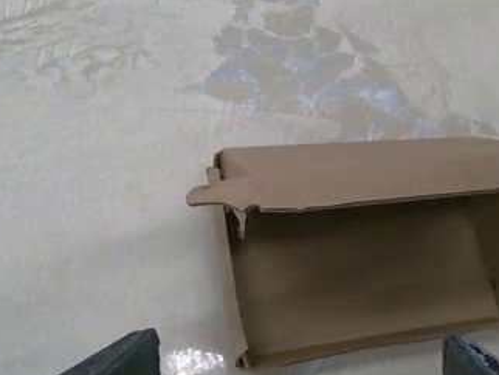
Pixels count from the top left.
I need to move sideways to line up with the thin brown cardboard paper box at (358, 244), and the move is 2.1 cm right.
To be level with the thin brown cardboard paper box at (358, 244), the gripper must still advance 11.0 cm.
